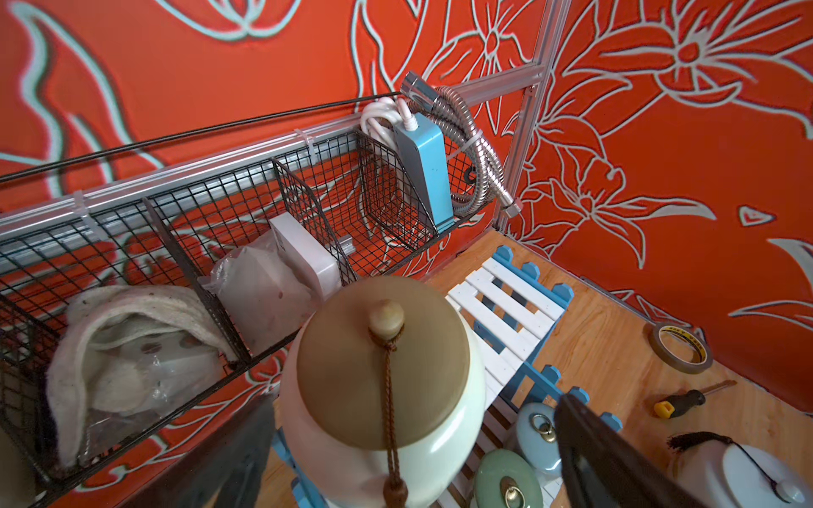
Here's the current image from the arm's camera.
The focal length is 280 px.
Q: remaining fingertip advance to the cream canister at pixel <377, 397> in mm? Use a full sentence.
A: Ignoring sideways offset, the cream canister at pixel <377, 397> is ahead of the fingertips along the gripper's pointing direction by 32 mm.
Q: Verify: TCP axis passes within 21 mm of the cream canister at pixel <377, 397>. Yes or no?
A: No
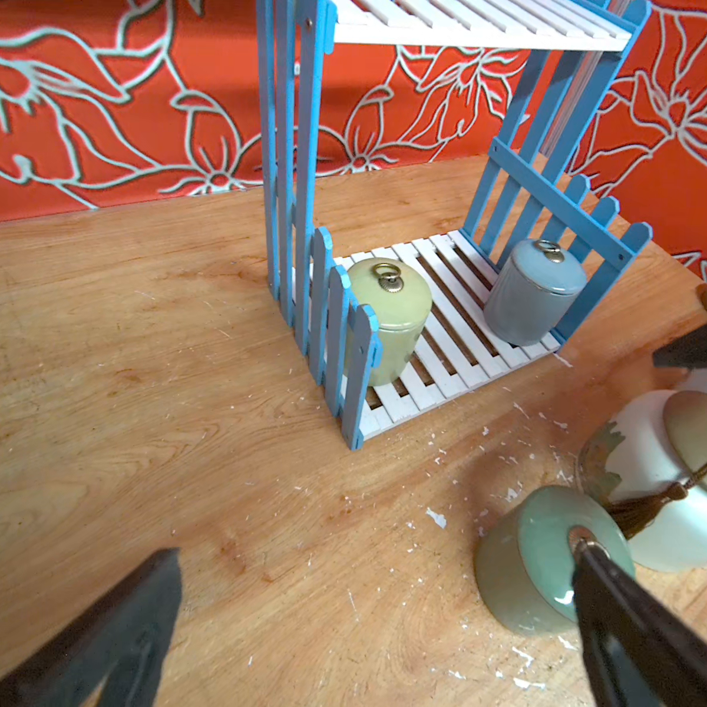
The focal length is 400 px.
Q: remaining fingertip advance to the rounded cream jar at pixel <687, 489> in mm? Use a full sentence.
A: Ignoring sideways offset, the rounded cream jar at pixel <687, 489> is ahead of the fingertips along the gripper's pointing direction by 150 mm.
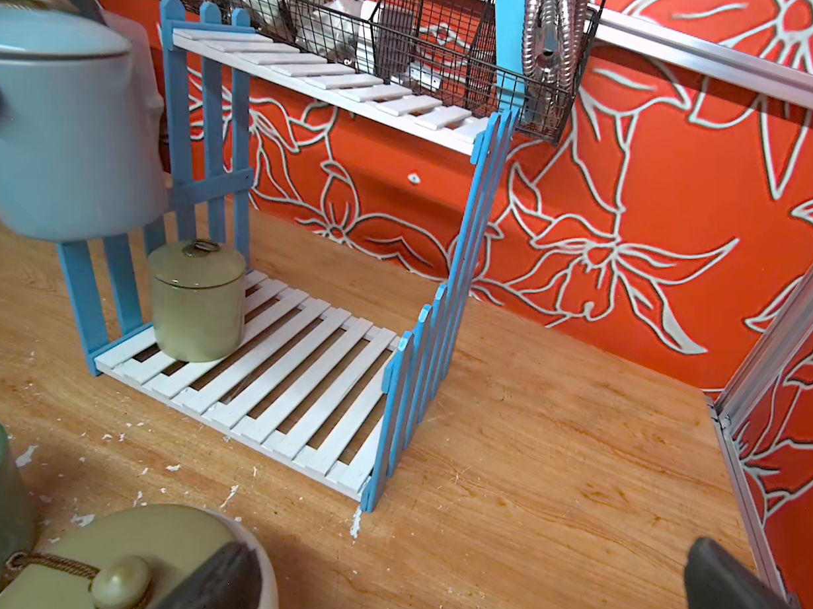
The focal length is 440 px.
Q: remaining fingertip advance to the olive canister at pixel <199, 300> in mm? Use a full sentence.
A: Ignoring sideways offset, the olive canister at pixel <199, 300> is ahead of the fingertips along the gripper's pointing direction by 296 mm.
